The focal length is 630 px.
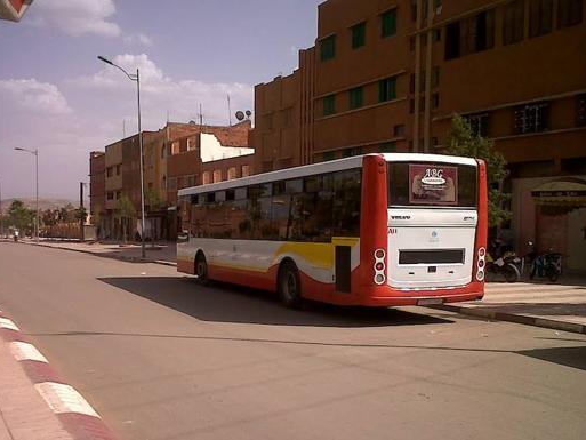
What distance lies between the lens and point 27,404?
19.1ft

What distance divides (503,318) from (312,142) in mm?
27315

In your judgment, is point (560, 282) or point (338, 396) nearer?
point (338, 396)

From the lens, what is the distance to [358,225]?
37.2 ft

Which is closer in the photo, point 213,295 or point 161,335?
point 161,335

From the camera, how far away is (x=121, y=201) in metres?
52.8

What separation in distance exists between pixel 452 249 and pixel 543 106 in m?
14.8

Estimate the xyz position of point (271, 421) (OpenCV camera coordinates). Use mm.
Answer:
(-199, 1839, 5720)

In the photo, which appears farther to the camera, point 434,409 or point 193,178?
point 193,178

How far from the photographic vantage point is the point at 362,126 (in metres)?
33.8

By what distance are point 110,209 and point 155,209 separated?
1060 inches

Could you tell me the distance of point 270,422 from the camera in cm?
569

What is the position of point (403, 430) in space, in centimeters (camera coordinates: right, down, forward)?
(96, 183, 543)

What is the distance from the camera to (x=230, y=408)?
615 cm

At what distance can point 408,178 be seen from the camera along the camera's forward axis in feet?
37.4

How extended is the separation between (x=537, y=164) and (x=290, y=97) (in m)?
20.3

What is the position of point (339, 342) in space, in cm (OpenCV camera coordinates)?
(73, 191, 978)

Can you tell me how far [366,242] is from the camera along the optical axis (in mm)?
11150

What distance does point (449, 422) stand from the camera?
5.65 m

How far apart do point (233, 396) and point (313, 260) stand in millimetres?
6236

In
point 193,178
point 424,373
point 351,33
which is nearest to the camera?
point 424,373

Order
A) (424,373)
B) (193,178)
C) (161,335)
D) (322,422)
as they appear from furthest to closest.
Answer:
(193,178), (161,335), (424,373), (322,422)

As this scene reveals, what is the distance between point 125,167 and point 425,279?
217ft
